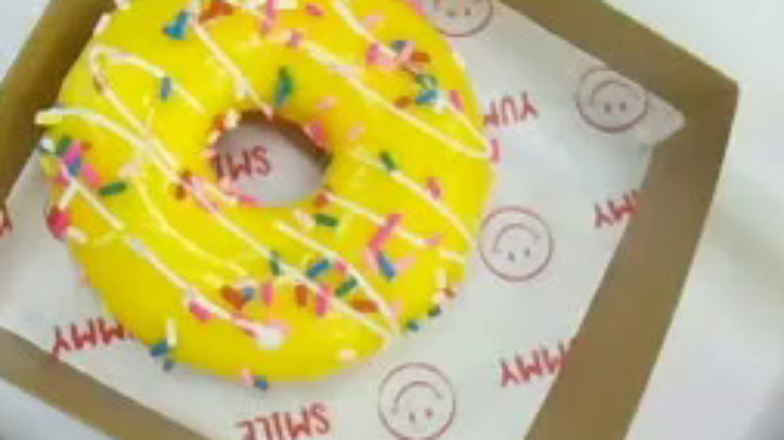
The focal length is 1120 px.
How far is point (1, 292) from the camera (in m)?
0.229
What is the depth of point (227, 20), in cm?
22.4
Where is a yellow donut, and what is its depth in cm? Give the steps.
Pixel: (249, 292)
Endpoints: (96, 290), (442, 39)
Span in pixels = sqrt((442 - 96)**2 + (290 - 39)**2) = 427 px
Real span ~ 8.8 cm
Distance = focal length * real span / span in pixels = 1120 * 8.8 / 427 = 23.1 cm
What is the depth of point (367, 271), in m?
0.220
